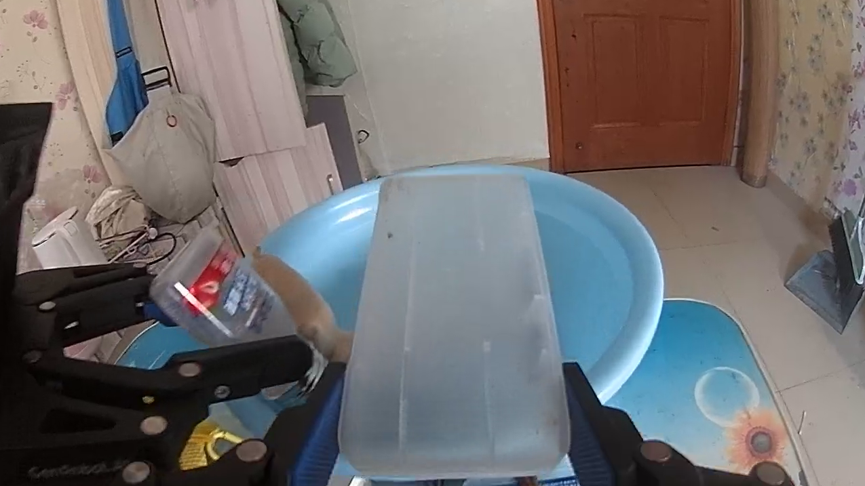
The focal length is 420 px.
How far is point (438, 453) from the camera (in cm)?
9.9
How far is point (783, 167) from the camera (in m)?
1.278
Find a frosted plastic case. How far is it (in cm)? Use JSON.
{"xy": [452, 379], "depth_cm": 11.0}
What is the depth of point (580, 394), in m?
0.098
